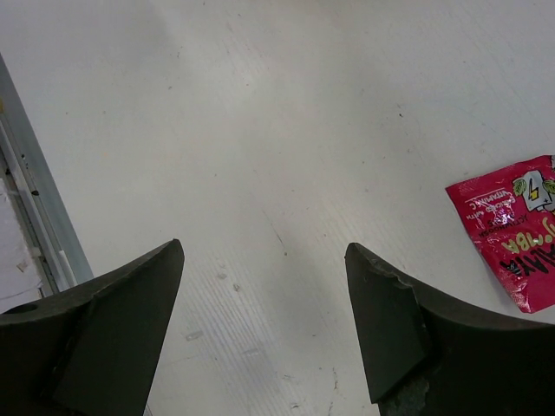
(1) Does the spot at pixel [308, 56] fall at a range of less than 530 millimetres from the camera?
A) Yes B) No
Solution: A
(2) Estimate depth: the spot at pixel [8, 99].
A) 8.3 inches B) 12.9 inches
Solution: B
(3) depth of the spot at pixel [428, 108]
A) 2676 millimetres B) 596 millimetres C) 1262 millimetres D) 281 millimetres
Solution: D
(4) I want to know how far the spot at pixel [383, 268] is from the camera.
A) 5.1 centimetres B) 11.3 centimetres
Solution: B
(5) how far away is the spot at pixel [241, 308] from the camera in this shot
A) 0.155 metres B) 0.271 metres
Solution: B
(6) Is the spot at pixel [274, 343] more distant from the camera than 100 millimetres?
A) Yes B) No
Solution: A
